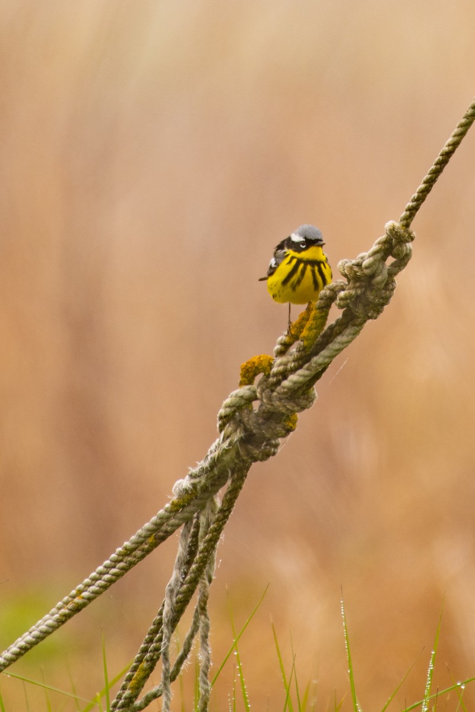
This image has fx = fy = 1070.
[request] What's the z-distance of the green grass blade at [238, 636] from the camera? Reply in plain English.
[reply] The green grass blade at [238, 636] sits about 0.79 m away.
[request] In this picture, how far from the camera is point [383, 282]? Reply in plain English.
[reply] 0.69 m from the camera.
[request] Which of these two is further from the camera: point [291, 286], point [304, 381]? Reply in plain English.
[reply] Point [291, 286], it's more distant.
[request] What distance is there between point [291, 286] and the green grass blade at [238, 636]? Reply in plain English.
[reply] It's about 0.30 m.
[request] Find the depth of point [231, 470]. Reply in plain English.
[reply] Estimated at 0.74 m.
